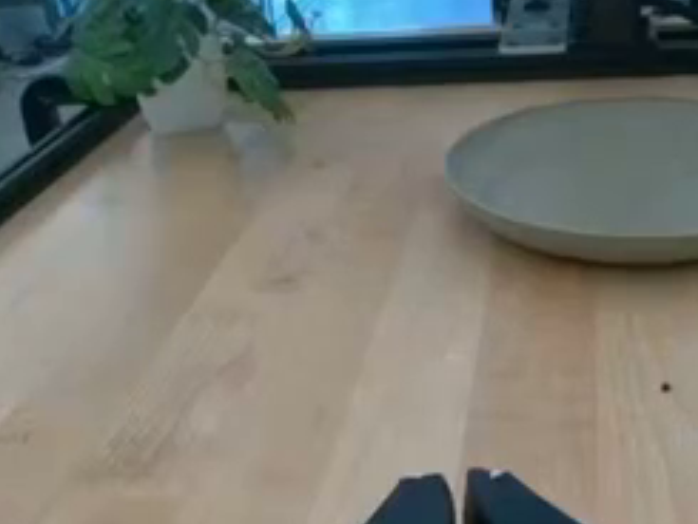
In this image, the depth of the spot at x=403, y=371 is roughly 0.375m.
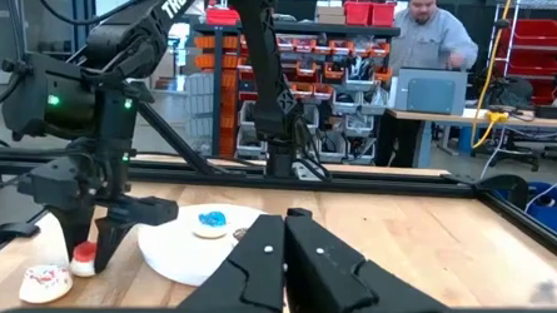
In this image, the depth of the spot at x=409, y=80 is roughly 2.135m.
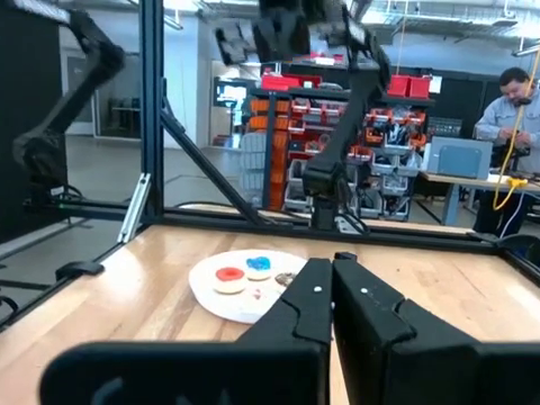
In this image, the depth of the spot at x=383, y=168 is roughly 2.142m.
